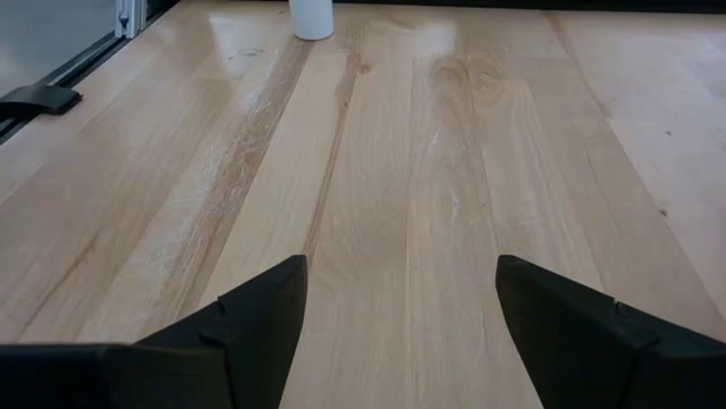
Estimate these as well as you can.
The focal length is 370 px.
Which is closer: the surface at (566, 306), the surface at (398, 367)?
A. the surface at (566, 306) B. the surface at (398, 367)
A.
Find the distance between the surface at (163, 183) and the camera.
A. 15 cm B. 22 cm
B.
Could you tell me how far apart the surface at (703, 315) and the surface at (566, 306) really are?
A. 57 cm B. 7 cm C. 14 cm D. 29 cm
C.
